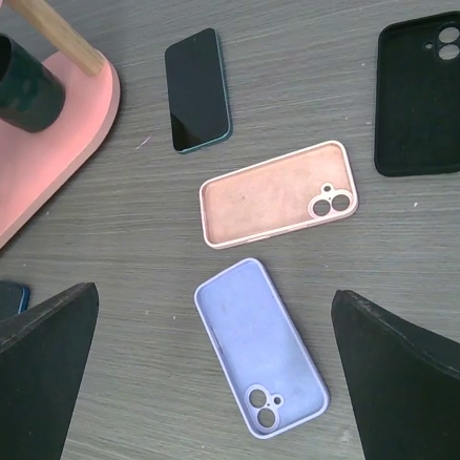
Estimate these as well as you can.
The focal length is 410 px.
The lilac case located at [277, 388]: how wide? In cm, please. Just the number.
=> 7.6
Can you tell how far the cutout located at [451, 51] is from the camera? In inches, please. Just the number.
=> 14.2
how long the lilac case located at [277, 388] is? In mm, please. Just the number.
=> 152
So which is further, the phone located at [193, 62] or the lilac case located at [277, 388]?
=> phone
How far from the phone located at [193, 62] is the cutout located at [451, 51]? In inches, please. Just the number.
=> 10.5
